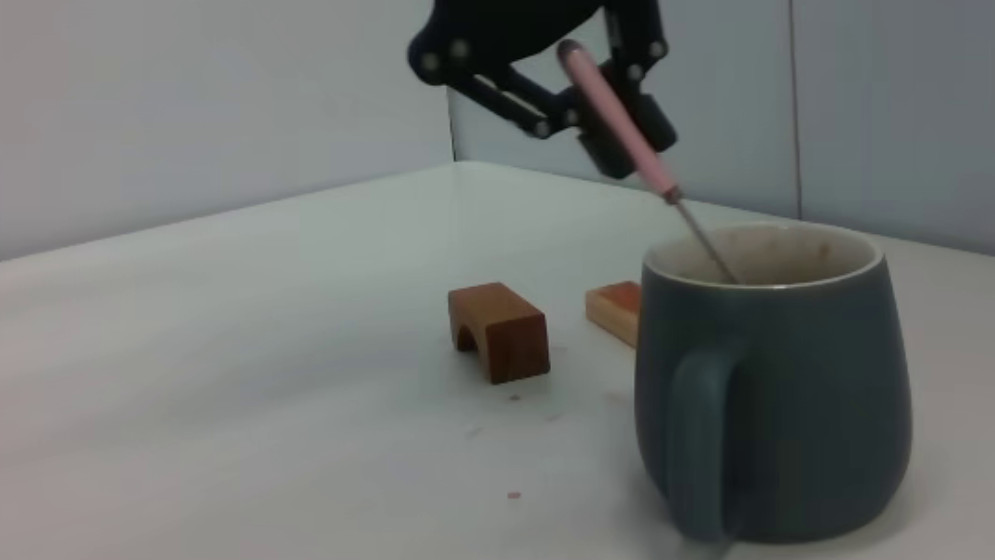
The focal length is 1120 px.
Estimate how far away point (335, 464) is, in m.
0.455
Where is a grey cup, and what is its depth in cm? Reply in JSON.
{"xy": [774, 380], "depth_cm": 35.0}
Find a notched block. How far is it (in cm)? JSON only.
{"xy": [497, 332], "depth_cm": 51.4}
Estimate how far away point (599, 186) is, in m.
0.902
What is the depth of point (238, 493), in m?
0.437
